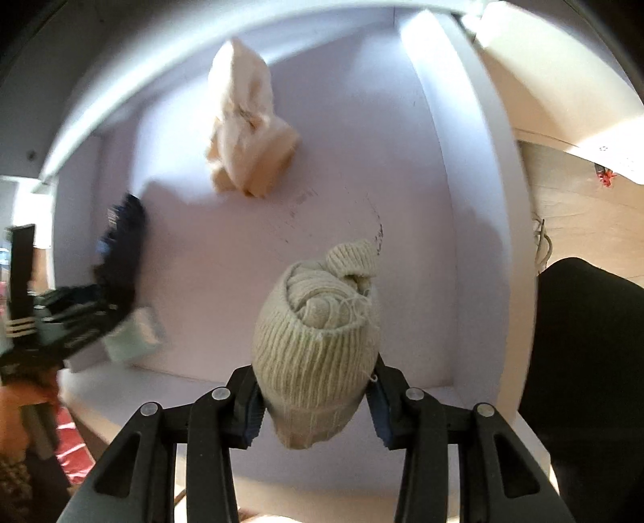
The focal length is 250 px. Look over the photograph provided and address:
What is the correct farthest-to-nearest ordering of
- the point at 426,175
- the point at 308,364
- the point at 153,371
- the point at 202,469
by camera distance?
the point at 153,371, the point at 426,175, the point at 308,364, the point at 202,469

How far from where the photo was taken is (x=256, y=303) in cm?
19.9

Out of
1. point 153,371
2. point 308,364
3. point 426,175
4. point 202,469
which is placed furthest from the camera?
point 153,371

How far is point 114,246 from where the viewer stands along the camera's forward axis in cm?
18.8

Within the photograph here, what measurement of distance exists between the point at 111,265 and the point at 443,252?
300 mm

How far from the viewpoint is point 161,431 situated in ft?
0.191

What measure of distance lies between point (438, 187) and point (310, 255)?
0.113 m

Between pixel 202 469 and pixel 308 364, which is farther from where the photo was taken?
pixel 308 364

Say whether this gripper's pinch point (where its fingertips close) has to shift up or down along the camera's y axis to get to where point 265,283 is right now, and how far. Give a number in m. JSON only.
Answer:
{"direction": "up", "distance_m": 0.035}

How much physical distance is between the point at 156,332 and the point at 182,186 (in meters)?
0.153

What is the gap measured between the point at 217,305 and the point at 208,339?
3.6 cm

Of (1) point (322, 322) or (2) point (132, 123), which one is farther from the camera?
(2) point (132, 123)

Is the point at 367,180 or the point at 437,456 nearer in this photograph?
the point at 437,456

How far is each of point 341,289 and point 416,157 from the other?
14.5 centimetres

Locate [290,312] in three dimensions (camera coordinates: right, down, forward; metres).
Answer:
(-0.008, 0.010, 0.079)

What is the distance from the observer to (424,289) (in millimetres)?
173

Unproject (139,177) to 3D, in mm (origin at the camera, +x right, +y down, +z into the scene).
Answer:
(-201, -118, 213)

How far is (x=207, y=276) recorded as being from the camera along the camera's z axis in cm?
20.5

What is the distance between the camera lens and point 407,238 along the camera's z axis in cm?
17.2

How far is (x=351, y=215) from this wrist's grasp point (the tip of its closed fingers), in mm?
101

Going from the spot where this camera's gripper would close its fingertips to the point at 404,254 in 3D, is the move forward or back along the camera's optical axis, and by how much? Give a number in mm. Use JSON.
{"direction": "forward", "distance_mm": 44}

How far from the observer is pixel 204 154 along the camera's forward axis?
0.194 meters

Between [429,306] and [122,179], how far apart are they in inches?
14.06

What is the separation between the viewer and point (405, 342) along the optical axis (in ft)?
0.586

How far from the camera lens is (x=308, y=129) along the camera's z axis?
0.582 ft

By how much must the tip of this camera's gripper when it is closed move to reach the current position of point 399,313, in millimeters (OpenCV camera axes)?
(61, -13, 49)

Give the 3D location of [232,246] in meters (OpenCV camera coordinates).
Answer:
(-0.069, -0.029, 0.198)
